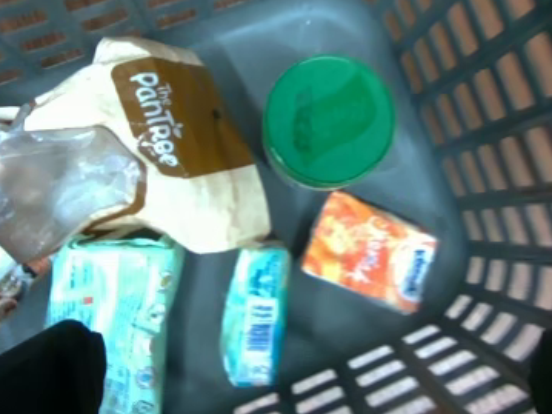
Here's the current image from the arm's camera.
**Question:** In a horizontally flipped copy of this photo, is the orange packet at (368, 253) to the right or left of the teal packet at (256, 310)?
(1) left
(2) right
**Answer:** 1

**Question:** If the teal packet at (256, 310) were shoved sideways into the orange packet at (368, 253), which side of the teal packet at (256, 310) would take the hit, right or left, as the camera sees it?
(1) right
(2) left
**Answer:** 1

